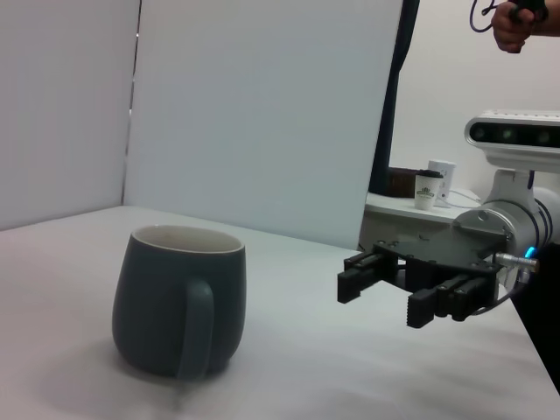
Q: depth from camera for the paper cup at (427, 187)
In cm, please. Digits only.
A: 192.6
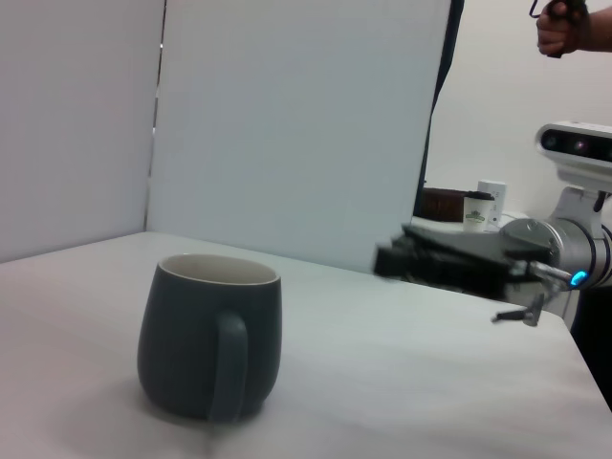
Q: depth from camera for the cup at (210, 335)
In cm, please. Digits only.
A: 38.2
